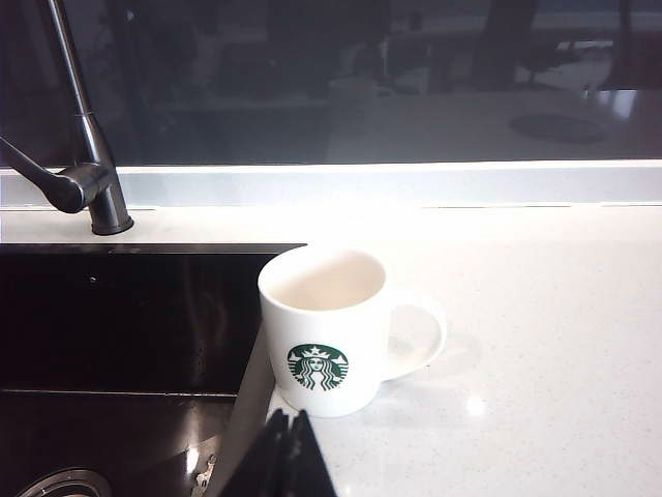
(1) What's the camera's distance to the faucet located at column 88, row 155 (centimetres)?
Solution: 54.2
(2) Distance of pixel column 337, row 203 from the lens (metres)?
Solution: 0.625
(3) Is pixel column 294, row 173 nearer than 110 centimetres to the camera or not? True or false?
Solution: True.
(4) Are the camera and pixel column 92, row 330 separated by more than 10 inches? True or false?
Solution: True.
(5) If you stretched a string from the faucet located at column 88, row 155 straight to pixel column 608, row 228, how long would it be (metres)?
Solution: 0.605
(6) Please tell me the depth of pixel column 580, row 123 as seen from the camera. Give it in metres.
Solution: 0.585
